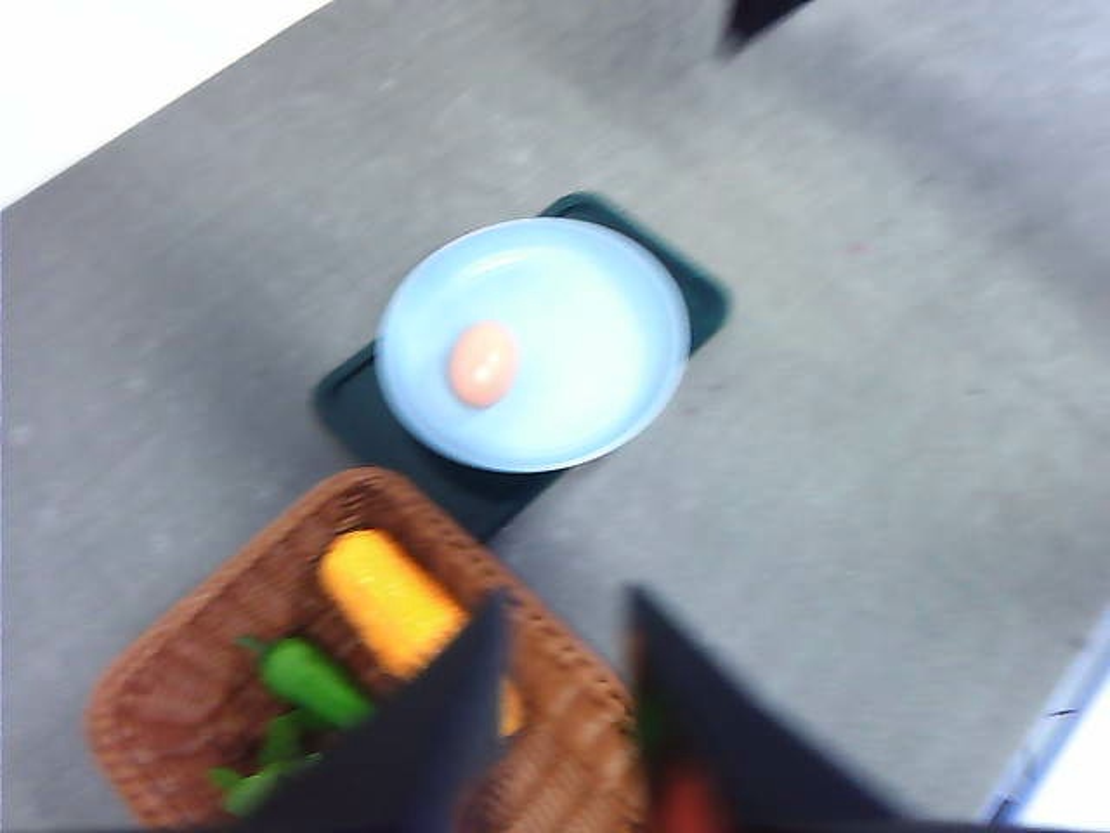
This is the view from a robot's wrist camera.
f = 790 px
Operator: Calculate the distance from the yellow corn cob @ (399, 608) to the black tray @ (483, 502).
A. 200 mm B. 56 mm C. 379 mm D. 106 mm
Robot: D
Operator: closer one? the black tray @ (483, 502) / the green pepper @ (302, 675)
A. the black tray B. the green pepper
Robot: B
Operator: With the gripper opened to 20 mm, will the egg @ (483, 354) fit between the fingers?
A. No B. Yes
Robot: A
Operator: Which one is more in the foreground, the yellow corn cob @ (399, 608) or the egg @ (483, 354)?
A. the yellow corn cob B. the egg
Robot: A
